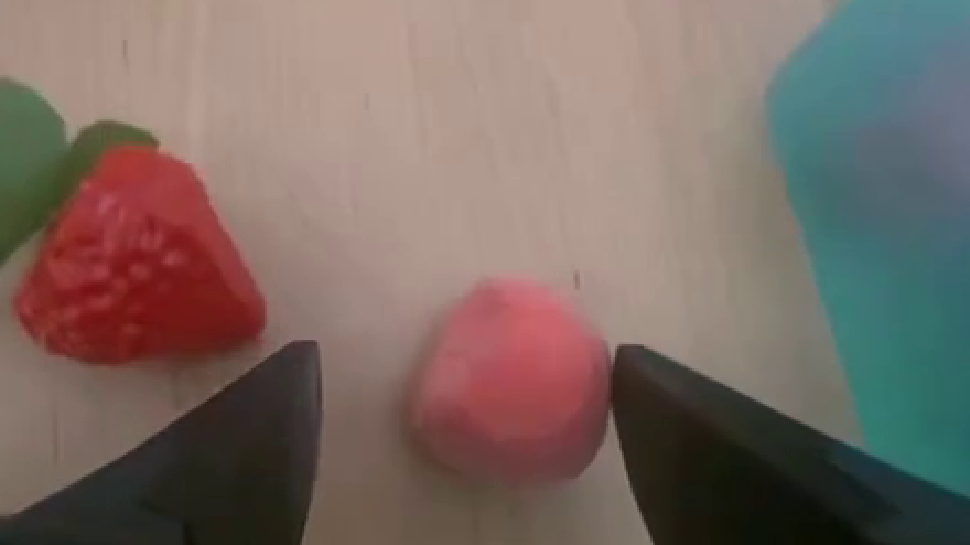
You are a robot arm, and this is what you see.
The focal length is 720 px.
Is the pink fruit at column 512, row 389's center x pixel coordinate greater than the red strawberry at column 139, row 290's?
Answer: Yes.
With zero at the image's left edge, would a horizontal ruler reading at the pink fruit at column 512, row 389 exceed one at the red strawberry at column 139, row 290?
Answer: Yes.
